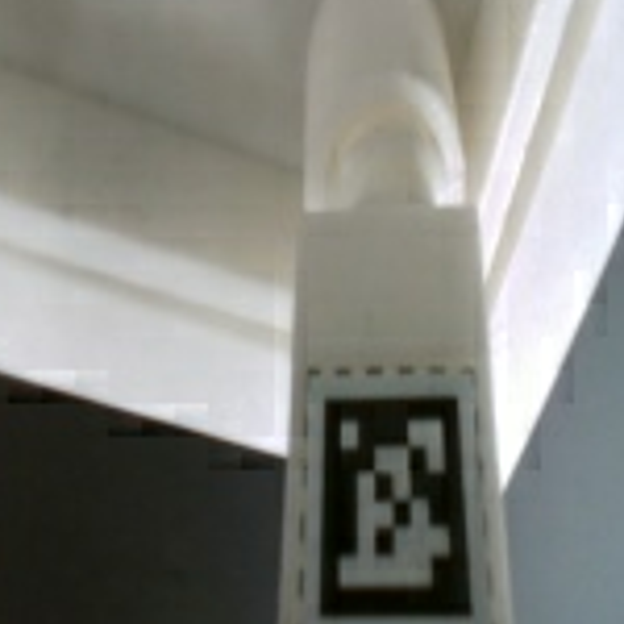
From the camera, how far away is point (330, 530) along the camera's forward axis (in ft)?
0.251

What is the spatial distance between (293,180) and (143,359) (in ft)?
0.141

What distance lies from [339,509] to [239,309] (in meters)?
0.074

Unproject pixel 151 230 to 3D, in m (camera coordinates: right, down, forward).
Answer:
(-0.034, -0.010, 0.144)

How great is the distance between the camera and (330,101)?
103 mm

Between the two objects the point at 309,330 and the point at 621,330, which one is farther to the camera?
the point at 621,330

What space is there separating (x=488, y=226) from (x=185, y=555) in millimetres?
134

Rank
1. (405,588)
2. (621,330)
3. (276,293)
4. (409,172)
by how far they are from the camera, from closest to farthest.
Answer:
(405,588) → (409,172) → (276,293) → (621,330)

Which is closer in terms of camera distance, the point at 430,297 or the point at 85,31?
the point at 430,297

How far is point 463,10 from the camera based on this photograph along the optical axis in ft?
0.486

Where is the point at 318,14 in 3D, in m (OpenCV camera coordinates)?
(0.001, -0.037, 0.147)

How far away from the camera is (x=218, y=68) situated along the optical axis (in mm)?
154

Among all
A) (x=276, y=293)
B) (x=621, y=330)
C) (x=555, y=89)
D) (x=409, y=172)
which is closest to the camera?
(x=409, y=172)

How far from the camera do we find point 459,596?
0.073 metres

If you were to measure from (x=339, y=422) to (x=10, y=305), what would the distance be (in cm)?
9.4

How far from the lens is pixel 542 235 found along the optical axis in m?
0.137

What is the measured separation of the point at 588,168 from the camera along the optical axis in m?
0.130

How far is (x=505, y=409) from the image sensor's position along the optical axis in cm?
15.7

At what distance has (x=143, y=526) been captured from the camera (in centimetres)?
22.2

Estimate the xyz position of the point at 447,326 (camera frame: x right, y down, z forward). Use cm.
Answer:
(1.7, 0.1, 8.3)

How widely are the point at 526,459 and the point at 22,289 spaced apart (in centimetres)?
14.8

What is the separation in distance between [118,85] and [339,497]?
0.332ft

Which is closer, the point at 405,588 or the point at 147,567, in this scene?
the point at 405,588
